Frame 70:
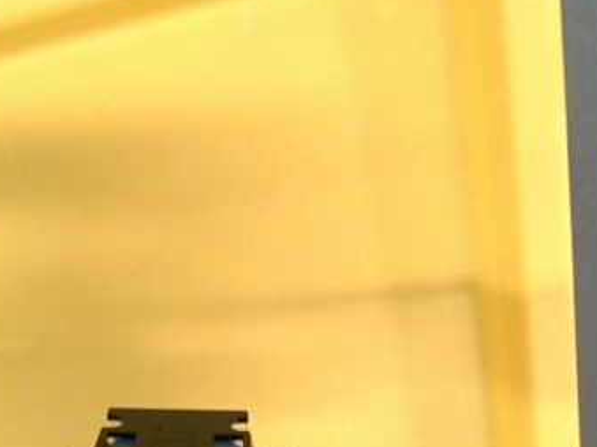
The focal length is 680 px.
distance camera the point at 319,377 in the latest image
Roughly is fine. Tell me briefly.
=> About 0.26m from the camera.
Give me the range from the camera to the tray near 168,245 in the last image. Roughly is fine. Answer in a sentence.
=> It's roughly 0.24m from the lens.
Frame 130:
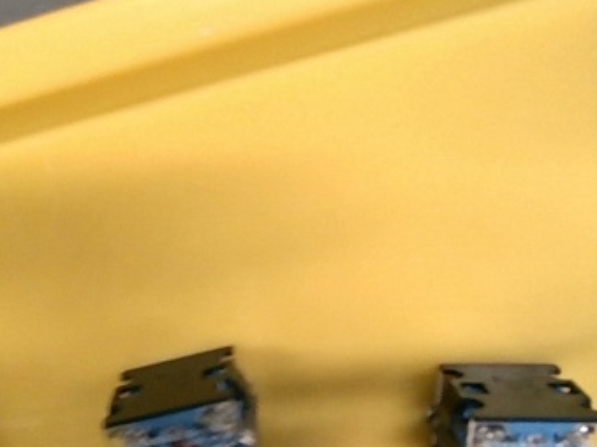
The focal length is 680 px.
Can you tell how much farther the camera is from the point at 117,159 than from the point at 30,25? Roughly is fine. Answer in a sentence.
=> The point at 117,159 is 0.03m farther back.
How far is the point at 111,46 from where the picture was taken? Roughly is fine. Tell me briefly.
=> About 0.14m.
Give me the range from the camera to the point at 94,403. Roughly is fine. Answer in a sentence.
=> It's roughly 0.18m from the lens.
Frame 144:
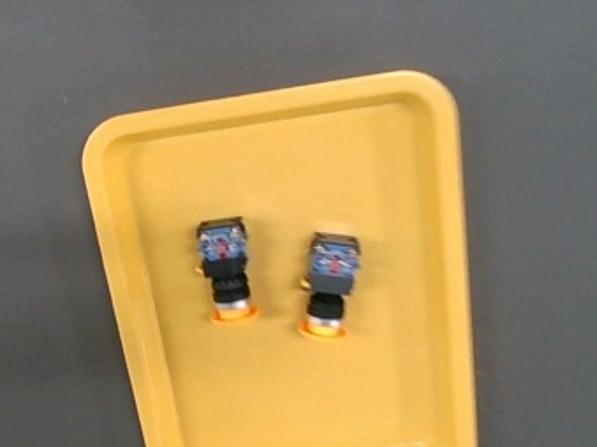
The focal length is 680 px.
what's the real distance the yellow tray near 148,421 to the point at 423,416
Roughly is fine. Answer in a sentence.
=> That's roughly 0.23m.
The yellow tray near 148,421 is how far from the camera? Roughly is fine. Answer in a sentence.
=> I'd say 0.55m.
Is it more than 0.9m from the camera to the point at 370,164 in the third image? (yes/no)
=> No.
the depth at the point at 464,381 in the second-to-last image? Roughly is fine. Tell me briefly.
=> Somewhere near 0.18m.
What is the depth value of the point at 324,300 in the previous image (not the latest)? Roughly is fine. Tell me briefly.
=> About 0.18m from the camera.
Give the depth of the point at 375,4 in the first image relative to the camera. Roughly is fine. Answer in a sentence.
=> I'd estimate 0.22m.
